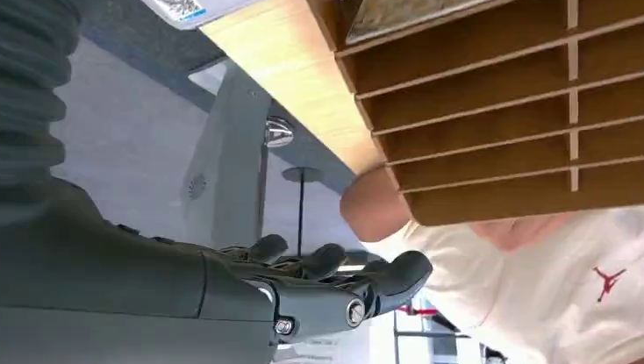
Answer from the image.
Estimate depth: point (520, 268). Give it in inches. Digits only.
22.2
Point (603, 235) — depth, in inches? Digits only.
21.6
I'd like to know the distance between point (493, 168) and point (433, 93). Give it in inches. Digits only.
2.2
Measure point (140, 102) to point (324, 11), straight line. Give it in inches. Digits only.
69.4
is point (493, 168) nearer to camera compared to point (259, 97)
yes
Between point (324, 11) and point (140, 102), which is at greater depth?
point (140, 102)
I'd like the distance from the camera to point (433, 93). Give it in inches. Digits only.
7.8
